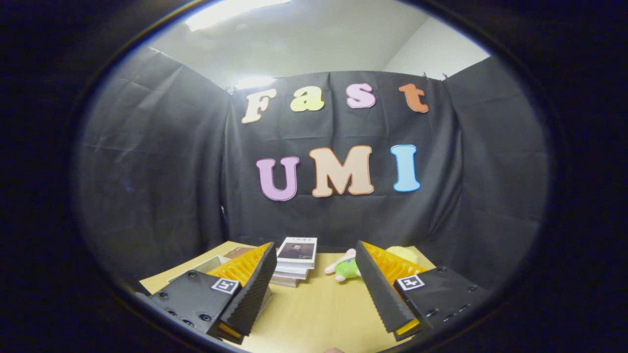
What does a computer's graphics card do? It processes and renders the images shown on the screen.
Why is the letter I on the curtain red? It isn't red; it's light blue.
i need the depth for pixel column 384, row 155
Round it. 91 cm
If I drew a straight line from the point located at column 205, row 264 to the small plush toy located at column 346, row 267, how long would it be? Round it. 51 cm
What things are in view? A table with a stack of books or magazines and a green and pink soft toy, two gripper jaws, black curtains, and colourful letters on the back curtain.
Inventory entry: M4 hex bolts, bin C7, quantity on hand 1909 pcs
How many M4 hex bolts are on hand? 1909 pcs
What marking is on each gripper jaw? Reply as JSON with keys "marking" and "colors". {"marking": "square fiducial-style tag", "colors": ["black", "white"]}
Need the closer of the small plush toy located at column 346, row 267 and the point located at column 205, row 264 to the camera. the point located at column 205, row 264
